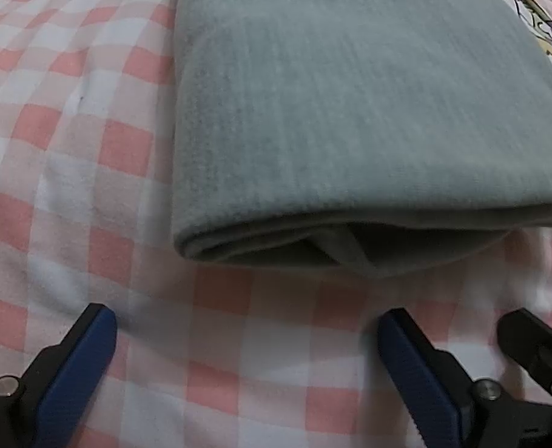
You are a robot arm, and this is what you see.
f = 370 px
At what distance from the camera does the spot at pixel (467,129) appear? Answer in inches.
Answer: 3.3
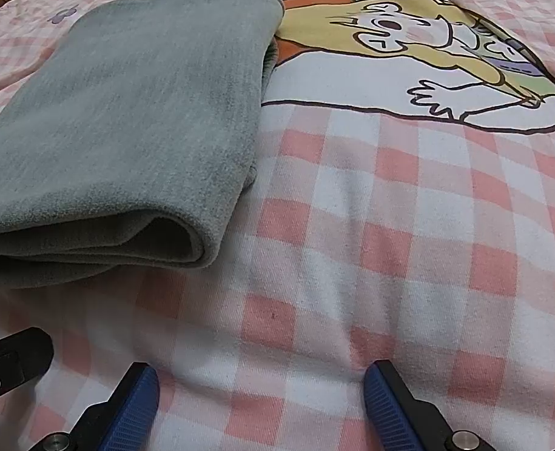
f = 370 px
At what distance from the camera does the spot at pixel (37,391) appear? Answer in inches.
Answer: 4.2
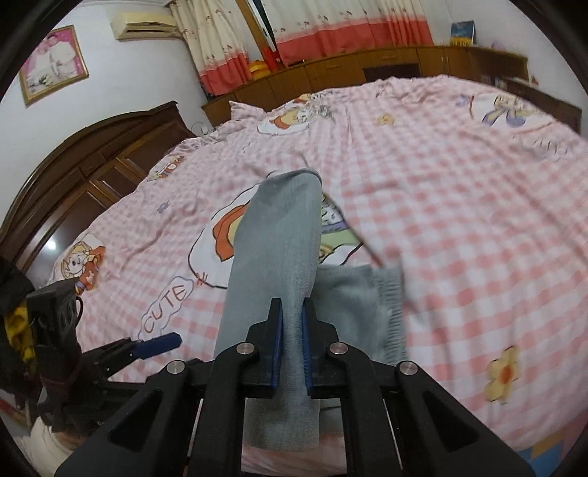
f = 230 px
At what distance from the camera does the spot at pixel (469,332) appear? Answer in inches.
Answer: 5.7
